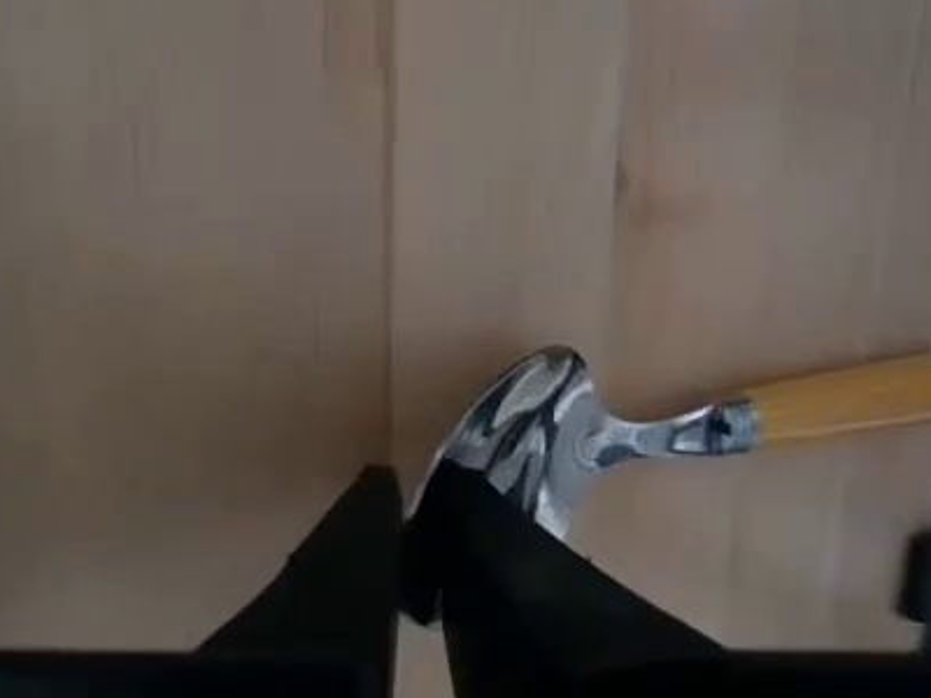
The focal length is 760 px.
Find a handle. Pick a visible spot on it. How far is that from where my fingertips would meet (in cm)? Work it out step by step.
Where the fingertips would meet: pixel (425, 513), depth ≈ 11.0 cm
Handle: pixel (890, 394), depth ≈ 16.6 cm
Ahead = object depth − fingertip depth = 16.6 − 11.0 = 5.6 cm
Right of the fingertips ≈ 10.9 cm
Down from the fingertips ≈ -1.6 cm
Straight-line distance = √(ahead² + right² + down²) = √(5.6² + 10.9² + (-1.6)²) = 12.4 cm
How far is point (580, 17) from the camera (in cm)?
11.5
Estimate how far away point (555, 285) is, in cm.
12.3
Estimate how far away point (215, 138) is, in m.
0.093
